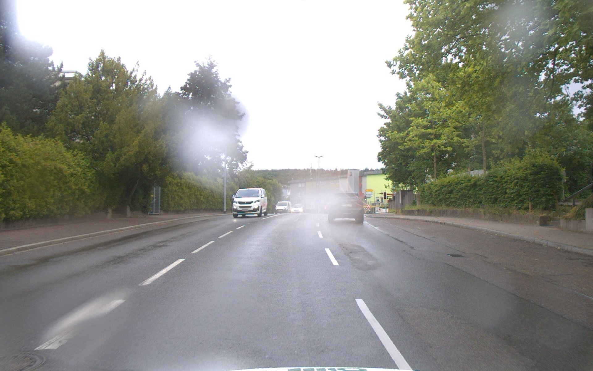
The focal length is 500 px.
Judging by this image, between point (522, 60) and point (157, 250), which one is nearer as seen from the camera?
point (157, 250)

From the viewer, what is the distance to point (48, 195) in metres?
19.6

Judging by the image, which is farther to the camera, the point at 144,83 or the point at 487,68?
the point at 144,83

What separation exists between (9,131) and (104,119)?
7832mm

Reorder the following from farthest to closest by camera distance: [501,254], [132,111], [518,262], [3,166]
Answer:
1. [132,111]
2. [3,166]
3. [501,254]
4. [518,262]

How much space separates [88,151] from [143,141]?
2636 mm

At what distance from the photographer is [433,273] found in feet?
30.3

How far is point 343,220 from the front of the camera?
27.0m

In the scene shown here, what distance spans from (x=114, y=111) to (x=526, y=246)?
65.0 ft

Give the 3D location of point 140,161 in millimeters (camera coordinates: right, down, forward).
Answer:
(-8054, -977, 24953)

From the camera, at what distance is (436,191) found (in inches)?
1249

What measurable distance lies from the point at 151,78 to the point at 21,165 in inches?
439

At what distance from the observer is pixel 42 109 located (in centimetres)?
2452

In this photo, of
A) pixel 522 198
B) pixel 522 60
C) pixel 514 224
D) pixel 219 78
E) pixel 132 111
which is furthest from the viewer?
pixel 219 78

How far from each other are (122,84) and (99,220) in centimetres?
672

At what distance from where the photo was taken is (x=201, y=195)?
144ft

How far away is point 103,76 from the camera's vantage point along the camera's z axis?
85.0 feet

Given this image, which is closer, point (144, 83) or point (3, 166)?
point (3, 166)

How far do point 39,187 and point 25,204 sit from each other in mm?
1167

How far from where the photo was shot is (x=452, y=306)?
6697mm

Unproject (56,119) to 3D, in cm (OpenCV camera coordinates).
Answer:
(-1141, -280, 2321)

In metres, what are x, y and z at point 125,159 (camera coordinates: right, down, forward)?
(-8.25, -1.03, 23.46)

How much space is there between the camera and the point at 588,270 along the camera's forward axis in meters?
9.89
